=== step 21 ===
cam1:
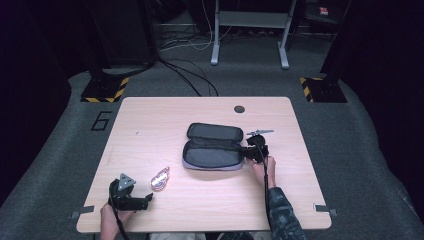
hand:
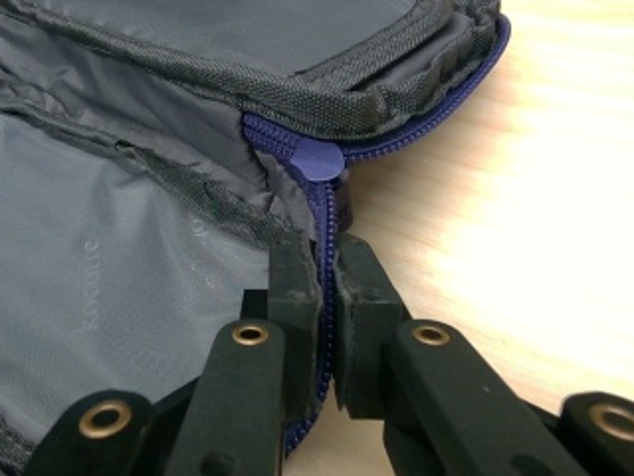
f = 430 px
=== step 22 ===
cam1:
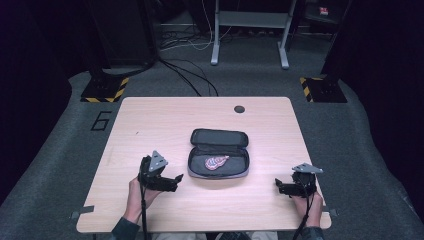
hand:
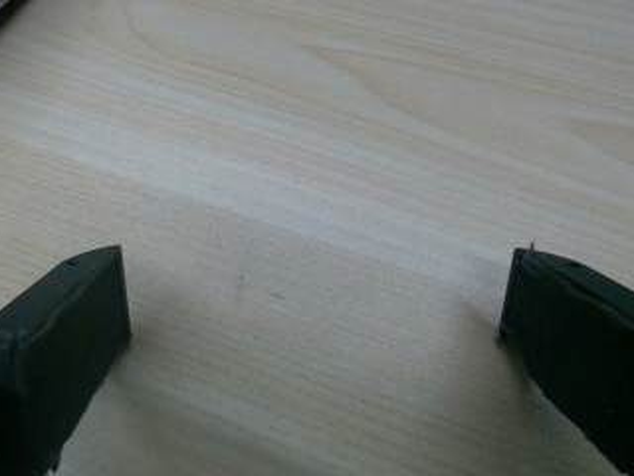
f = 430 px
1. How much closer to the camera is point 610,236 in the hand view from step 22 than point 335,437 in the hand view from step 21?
3.7 centimeters.
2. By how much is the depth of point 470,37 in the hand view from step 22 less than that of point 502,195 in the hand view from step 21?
2.8 centimeters.
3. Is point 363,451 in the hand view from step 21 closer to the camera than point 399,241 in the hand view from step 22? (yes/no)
No.
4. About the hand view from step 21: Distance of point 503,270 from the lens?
17.3 centimeters.
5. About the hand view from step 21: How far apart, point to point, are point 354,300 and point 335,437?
10.3 centimeters.
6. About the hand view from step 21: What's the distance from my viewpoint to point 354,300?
7.9 centimeters.
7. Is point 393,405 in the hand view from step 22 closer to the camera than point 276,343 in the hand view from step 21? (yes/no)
No.
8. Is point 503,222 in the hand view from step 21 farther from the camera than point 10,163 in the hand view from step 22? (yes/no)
Yes.
